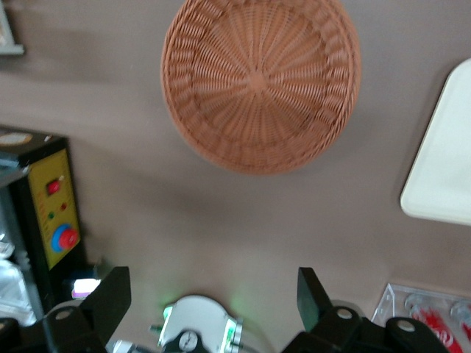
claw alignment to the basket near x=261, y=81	Right 0.053 m, then up 0.160 m
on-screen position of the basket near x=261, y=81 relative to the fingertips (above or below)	Above
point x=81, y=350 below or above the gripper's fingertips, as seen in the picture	Below
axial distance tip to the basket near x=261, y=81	0.327 m
